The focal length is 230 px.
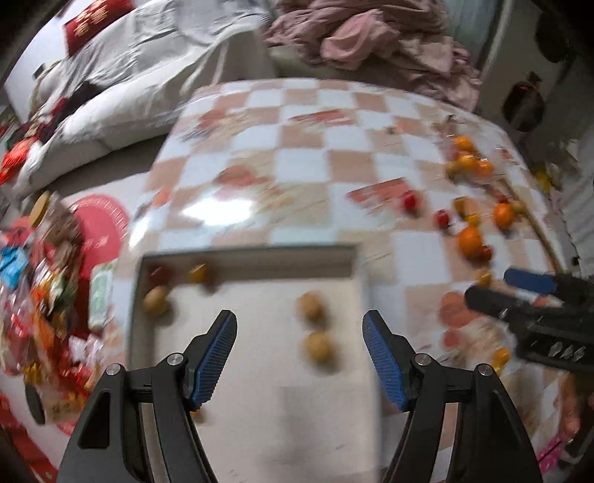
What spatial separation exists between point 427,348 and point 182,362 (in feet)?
0.69

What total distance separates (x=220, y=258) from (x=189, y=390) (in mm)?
148

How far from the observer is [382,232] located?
0.776 feet

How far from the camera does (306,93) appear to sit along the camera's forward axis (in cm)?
35.3

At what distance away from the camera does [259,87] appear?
363 millimetres

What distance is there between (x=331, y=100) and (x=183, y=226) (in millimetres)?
331

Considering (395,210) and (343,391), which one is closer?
(343,391)

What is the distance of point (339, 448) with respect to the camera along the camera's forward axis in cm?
14.4

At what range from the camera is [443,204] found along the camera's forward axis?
256 millimetres

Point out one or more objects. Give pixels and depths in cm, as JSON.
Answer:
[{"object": "checkered tablecloth", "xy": [297, 164], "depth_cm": 27.5}, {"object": "grey tray", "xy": [245, 256], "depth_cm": 20.0}, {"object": "tan fruit", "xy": [319, 346], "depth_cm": 16.5}]

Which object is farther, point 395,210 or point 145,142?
point 145,142

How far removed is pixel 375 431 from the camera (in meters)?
0.13

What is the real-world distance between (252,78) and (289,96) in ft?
1.84

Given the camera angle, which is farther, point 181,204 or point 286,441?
point 181,204

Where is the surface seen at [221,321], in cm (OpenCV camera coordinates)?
(-3.7, 3.2, 10.1)

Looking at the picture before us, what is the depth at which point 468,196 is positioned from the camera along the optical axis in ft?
0.87

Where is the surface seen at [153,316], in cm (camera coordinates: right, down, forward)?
(-14.6, 6.3, 19.0)

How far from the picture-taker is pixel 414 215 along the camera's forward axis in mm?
246
